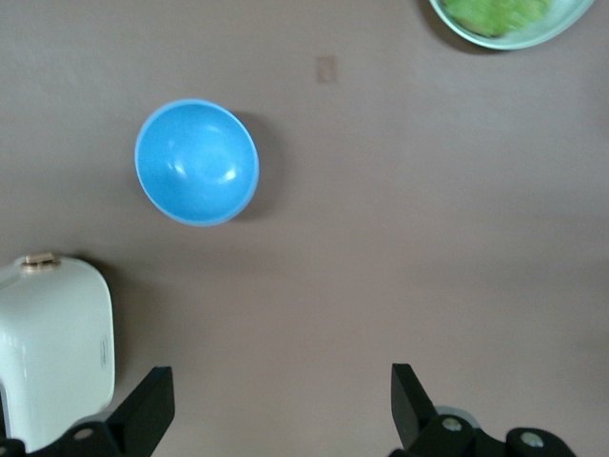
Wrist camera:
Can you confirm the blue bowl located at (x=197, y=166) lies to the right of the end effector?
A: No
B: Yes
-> A
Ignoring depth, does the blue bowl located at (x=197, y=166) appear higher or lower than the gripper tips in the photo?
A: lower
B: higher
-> B
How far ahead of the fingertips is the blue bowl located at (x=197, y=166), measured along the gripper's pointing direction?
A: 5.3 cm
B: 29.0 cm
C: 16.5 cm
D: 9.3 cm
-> B
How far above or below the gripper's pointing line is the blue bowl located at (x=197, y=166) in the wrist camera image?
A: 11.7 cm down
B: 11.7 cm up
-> B
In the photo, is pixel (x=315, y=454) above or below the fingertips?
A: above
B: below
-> B
